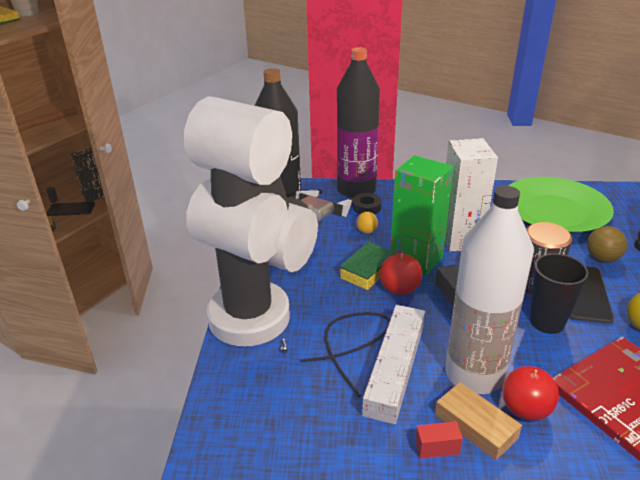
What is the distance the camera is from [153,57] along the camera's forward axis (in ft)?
12.064

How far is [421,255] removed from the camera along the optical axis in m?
1.085

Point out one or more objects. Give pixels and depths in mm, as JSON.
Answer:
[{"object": "sponge", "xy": [365, 265], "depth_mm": 1085}]

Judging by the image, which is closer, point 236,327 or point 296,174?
point 236,327

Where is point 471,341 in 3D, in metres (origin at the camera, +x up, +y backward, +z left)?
(-0.138, -0.828, -0.206)

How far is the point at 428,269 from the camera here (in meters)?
1.101

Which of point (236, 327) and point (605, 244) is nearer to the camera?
point (236, 327)

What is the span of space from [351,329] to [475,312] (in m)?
0.252

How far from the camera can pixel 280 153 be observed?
85.0cm

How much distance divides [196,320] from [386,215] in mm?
1070

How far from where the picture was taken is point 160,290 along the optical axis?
2.255m

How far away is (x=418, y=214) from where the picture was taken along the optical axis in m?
1.044

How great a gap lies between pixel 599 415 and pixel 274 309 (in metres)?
0.495

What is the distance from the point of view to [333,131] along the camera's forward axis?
250.7cm

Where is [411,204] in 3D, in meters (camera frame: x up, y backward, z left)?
(0.061, -1.042, -0.157)

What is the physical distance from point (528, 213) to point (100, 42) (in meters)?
1.357

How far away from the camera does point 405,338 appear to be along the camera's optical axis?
36.22 inches

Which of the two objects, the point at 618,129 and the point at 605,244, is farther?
the point at 618,129
